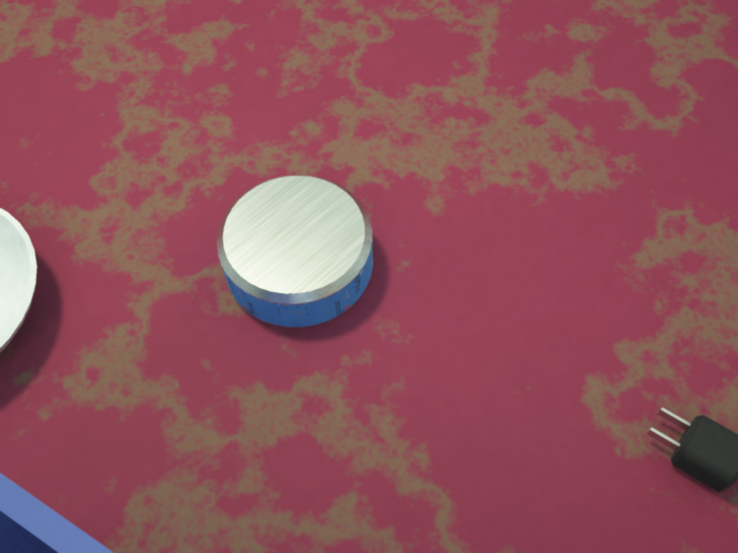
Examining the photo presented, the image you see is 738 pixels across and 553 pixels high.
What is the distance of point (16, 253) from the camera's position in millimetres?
450

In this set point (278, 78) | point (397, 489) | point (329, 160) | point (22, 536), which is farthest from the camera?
point (278, 78)

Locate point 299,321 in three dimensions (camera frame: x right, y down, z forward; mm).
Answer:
(-38, 24, 433)

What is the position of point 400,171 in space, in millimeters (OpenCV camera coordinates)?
(20, -65, 499)

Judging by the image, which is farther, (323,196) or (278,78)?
(278,78)

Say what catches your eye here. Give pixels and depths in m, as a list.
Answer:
- can [296,250]: 0.428 m

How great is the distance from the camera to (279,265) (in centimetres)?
42.3

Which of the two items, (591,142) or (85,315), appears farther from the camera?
(591,142)

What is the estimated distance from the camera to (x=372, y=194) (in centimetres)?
49.0

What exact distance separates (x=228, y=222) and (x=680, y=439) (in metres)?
0.261

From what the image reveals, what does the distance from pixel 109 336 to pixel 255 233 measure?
100 mm

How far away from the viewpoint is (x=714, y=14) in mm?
568

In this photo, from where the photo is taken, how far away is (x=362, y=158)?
50.5 cm

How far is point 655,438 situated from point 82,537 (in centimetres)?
28.5

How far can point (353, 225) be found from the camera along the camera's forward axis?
0.436 metres

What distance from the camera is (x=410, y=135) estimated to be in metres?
0.514

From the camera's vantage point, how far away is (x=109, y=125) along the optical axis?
522 mm

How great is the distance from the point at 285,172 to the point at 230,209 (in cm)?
6.7
